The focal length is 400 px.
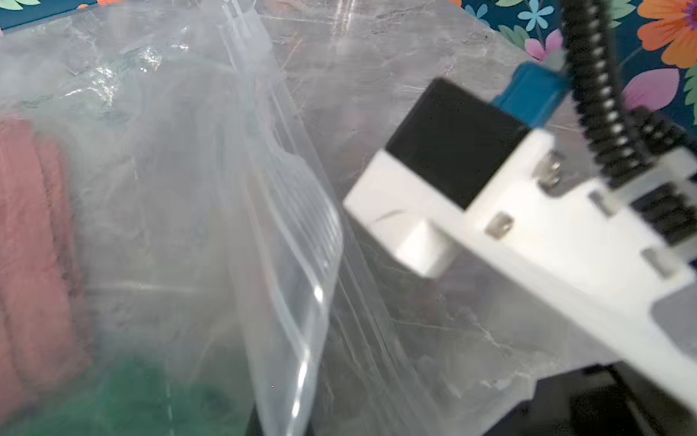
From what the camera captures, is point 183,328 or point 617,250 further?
point 183,328

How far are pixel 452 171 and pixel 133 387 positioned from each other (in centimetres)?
18.3

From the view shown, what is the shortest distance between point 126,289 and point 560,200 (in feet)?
0.687

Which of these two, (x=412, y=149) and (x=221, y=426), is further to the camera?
(x=221, y=426)

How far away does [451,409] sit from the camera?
0.224 metres

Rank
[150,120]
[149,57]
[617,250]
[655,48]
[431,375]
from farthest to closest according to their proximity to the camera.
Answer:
[655,48] > [149,57] > [150,120] > [431,375] > [617,250]

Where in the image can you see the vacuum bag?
[166,173]

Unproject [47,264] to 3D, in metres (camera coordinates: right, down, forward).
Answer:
(-0.172, 0.025, 0.204)

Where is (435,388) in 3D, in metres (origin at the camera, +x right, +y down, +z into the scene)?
(0.044, 0.084, 0.227)

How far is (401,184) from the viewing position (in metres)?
0.100

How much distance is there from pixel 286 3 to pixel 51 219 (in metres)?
0.292

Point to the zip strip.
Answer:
(288, 210)

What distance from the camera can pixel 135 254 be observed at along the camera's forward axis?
8.64 inches

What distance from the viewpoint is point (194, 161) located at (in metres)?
0.262

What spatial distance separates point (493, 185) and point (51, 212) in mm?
249

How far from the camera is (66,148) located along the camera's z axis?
0.245 m

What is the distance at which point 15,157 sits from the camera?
0.764 ft

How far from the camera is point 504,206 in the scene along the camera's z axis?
0.092m

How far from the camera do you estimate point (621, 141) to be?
0.087 meters
